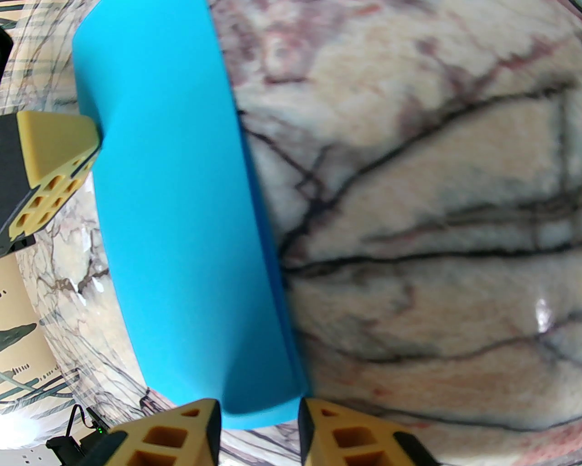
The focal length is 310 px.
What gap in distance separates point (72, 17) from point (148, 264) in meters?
0.17

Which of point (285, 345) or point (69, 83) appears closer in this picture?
point (285, 345)

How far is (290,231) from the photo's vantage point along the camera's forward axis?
0.256ft

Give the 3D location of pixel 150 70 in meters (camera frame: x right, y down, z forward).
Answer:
(-0.047, -0.057, 0.087)

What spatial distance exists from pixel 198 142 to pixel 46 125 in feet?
0.24

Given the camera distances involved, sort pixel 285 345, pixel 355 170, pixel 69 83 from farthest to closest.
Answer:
1. pixel 69 83
2. pixel 285 345
3. pixel 355 170

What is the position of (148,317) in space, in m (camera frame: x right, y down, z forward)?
(-0.063, 0.038, 0.122)

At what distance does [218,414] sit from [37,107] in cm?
26.6

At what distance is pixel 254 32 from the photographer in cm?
6.6

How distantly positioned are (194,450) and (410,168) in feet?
0.27

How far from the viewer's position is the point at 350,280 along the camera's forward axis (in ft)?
0.24

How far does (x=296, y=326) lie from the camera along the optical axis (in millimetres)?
86

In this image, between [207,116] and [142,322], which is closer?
[207,116]

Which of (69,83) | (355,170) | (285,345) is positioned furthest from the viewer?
(69,83)

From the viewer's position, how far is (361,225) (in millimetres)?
68

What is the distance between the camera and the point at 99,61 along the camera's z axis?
0.10 m

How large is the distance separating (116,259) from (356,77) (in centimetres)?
12.6

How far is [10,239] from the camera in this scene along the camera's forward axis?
0.09 meters

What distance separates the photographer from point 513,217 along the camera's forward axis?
1.94 inches

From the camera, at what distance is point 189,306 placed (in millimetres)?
103

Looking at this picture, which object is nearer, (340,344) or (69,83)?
(340,344)

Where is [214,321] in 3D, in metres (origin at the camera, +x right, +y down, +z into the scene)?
(-0.025, 0.030, 0.098)

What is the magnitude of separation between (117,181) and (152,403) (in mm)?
159
